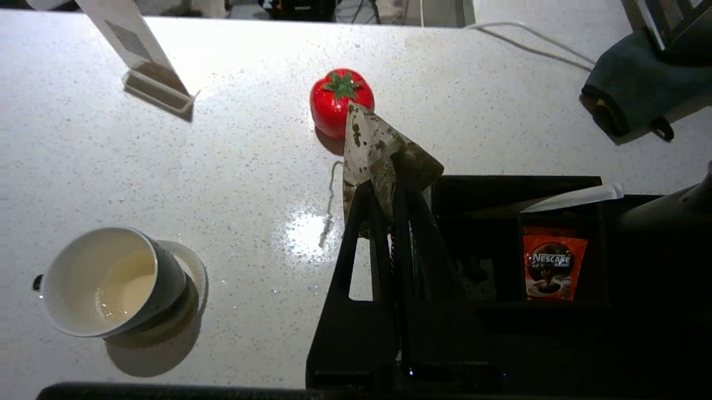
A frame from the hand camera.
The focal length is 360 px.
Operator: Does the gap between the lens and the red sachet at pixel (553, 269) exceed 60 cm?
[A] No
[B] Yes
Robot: A
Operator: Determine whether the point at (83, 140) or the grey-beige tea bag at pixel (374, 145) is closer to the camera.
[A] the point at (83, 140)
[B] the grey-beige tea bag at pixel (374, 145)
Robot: B
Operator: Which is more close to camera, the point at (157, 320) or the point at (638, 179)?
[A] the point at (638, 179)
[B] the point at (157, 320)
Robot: B
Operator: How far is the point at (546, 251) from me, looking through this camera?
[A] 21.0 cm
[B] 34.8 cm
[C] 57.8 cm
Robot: B
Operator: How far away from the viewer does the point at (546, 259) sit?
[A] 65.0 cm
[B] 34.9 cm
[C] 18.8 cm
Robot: B
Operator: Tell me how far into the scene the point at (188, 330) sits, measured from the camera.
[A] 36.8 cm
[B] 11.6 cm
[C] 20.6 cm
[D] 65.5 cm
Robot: A
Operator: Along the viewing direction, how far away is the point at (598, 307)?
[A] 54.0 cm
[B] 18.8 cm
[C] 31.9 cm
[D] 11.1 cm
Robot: C
